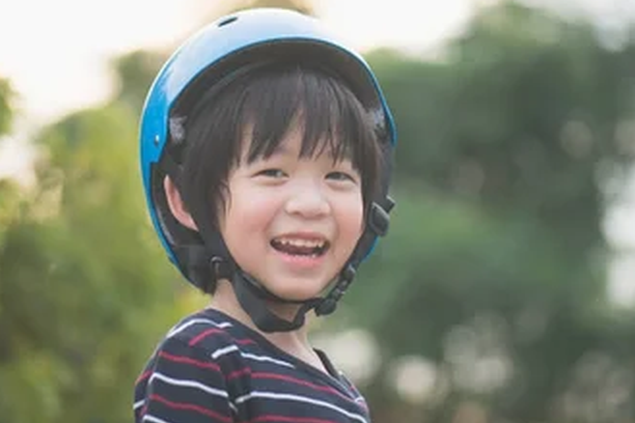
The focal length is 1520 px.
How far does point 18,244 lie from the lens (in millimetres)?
12182

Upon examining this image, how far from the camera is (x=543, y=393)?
27939 mm

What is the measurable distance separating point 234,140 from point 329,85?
0.25m

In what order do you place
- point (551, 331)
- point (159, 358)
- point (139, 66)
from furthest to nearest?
point (139, 66) > point (551, 331) > point (159, 358)

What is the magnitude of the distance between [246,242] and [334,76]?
43 cm

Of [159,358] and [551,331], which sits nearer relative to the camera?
[159,358]

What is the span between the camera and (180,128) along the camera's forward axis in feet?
10.8

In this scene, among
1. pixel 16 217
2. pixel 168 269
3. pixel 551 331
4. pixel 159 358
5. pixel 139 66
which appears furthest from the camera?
pixel 139 66

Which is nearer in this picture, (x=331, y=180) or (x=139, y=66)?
(x=331, y=180)

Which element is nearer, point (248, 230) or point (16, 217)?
point (248, 230)

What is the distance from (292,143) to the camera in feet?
10.5

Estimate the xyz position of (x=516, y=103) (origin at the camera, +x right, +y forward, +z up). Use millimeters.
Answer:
(4190, 32131, 2276)

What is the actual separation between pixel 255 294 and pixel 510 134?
29.5 metres

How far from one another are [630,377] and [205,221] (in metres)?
23.7

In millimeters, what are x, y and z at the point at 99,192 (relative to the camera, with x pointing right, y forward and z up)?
(-2062, 14349, 182)

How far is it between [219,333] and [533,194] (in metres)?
29.6

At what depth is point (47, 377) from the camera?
10997 millimetres

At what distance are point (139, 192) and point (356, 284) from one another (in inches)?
591

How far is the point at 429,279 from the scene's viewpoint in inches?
1140

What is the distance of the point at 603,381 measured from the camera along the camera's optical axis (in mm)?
26863

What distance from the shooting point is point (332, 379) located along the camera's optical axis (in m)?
3.27

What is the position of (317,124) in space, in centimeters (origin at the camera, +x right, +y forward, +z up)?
(0, 321, 18)

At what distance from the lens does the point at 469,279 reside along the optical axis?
95.0ft
